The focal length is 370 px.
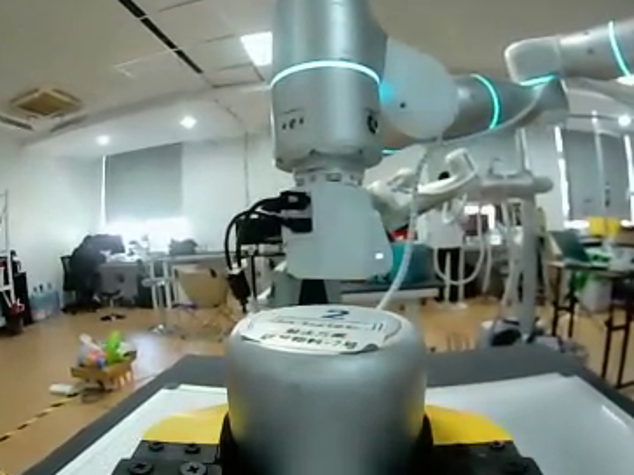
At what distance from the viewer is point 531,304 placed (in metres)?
1.88

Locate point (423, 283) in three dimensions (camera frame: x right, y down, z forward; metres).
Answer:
(0.433, 0.188, 1.454)

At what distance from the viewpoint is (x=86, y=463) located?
0.27m

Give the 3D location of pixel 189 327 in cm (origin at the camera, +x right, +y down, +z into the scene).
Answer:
(-142.3, 98.7, 385.6)

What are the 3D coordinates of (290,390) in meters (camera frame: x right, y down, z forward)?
(-0.005, 0.031, 0.070)

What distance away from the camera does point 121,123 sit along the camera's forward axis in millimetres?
4058

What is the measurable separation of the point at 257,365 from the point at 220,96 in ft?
13.91

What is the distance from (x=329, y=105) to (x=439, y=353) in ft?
1.54

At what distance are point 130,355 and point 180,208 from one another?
2942mm

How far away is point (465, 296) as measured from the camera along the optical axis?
14.124 ft

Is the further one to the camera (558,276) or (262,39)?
(262,39)

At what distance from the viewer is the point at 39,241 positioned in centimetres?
404.3

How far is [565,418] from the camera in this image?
309 mm

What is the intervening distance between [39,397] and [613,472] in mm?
2844

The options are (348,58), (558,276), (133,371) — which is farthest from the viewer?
(133,371)

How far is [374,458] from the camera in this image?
70 millimetres

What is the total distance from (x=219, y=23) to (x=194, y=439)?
3046mm

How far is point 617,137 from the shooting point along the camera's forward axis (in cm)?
351.5

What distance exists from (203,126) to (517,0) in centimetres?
398.6

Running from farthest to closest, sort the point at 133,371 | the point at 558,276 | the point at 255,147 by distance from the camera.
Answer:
the point at 255,147, the point at 133,371, the point at 558,276

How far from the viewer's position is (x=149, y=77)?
3.21m

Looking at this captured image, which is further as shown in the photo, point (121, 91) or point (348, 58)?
point (121, 91)

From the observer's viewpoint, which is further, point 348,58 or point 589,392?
point 589,392
